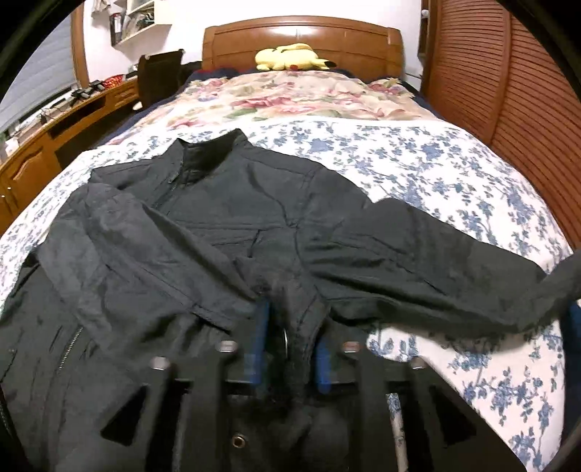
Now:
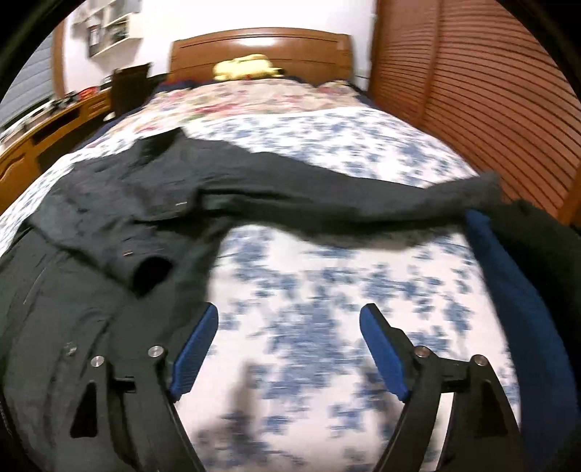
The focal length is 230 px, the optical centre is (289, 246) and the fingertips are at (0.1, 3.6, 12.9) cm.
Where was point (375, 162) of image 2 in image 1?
[487, 215]
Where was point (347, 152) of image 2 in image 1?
[458, 195]
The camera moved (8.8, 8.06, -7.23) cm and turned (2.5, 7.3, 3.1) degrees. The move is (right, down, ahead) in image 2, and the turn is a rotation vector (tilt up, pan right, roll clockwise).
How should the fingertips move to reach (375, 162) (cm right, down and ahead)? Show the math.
In image 1: (487, 215)
Lens distortion: too large to triangulate
Estimated depth ≈ 28.6 cm
Right of the camera ≈ 11.8 cm
Down from the camera ≈ -11.5 cm
Offset = (right, down, depth) − fingertips = (11.8, -11.5, 28.6) − (0.1, 3.6, 12.9) = (11.7, -15.1, 15.7) cm
Would closing now pinch that exact spot? no
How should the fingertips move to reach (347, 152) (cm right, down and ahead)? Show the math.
In image 1: (458, 195)
Lens distortion: too large to triangulate
Estimated depth ≈ 31.0 cm
Right of the camera ≈ 8.4 cm
Down from the camera ≈ -13.7 cm
Offset = (right, down, depth) − fingertips = (8.4, -13.7, 31.0) − (0.1, 3.6, 12.9) = (8.3, -17.3, 18.1) cm
Would closing now pinch that exact spot? no
